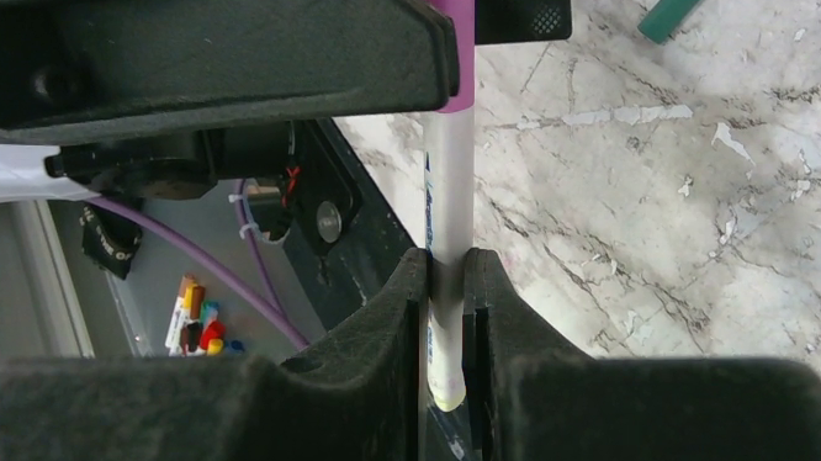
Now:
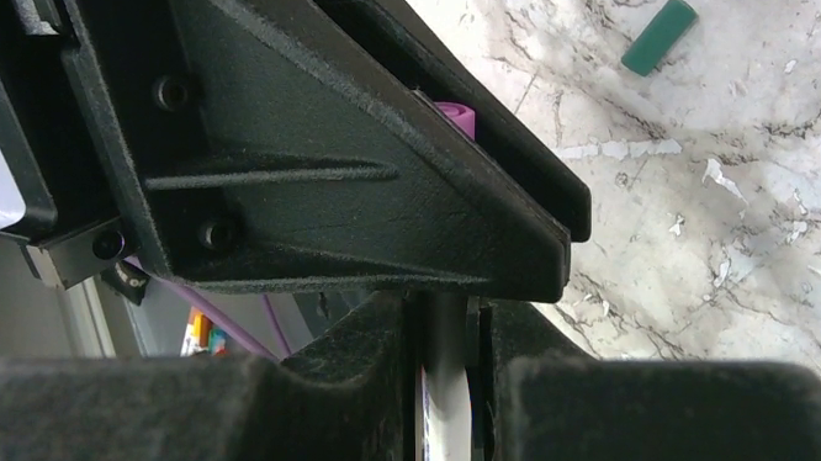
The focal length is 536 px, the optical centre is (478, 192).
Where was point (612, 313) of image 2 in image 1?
[619, 272]
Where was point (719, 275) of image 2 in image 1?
[725, 233]
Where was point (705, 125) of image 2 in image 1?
[716, 90]
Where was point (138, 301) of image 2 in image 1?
[123, 275]
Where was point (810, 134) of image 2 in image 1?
[816, 99]
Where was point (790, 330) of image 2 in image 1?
[791, 282]
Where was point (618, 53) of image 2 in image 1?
[633, 22]
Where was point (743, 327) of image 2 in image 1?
[747, 281]
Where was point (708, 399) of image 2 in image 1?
on the gripper
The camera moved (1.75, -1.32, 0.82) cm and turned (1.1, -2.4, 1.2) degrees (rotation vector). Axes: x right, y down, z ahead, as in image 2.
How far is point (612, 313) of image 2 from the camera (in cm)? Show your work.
Same point in image 1: (619, 272)
Lens distortion: small
Without the rotation = (619, 272) rotated by (-1.1, 2.4, -1.2) degrees = (646, 280)
Parallax in x = 646 - 612 = 34 px
Pixels from centre = 646 - 478 = 168 px
Depth = (focal length * move right - pixels from centre * move ahead) / parallax = (536 * 1.75 - 168 * 0.82) / 34 = (938 - 137.76) / 34 = 800.24 / 34 = 23.5 cm
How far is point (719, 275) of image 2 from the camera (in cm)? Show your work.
Same point in image 1: (725, 233)
Lens distortion: small
Without the rotation = (725, 233) rotated by (-1.1, 2.4, -1.2) degrees = (754, 239)
Parallax in y = 239 - 275 = -36 px
Pixels from centre = 239 - 192 = 47 px
Depth = (focal length * move down - pixels from centre * move ahead) / parallax = (536 * (-1.32) - 47 * 0.82) / (-36) = (-707.52 - 38.54) / (-36) = -746.06 / (-36) = 20.7 cm
